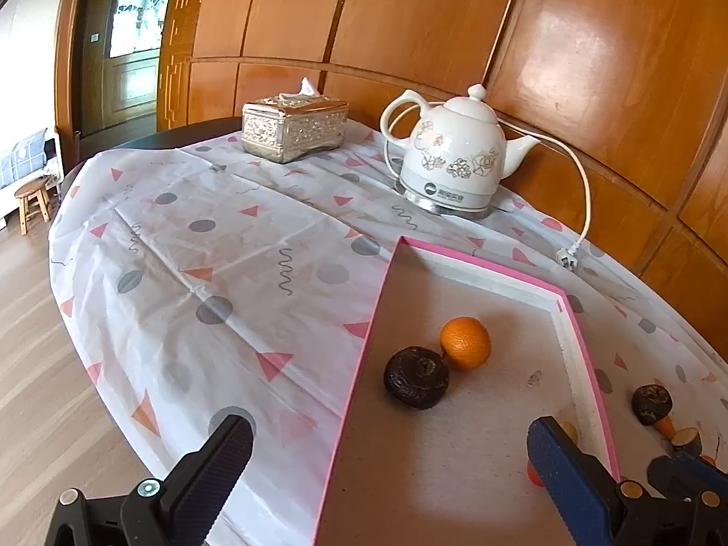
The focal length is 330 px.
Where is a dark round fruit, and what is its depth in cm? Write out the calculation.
Location: (417, 373)
Opposite edges: (388, 362), (445, 391)
Span in the image = sqrt((445 - 388)^2 + (391 - 362)^2) = 64 px
True span: about 4.0 cm
Depth = focal length * true span / span in the image = 330 * 4.0 / 64 = 20.6 cm
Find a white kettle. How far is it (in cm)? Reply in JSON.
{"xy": [459, 155], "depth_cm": 38.9}
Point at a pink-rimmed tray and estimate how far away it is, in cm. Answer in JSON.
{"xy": [435, 522], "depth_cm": 15.8}
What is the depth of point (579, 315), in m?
0.35
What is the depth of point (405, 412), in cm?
20.6
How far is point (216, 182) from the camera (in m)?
0.39
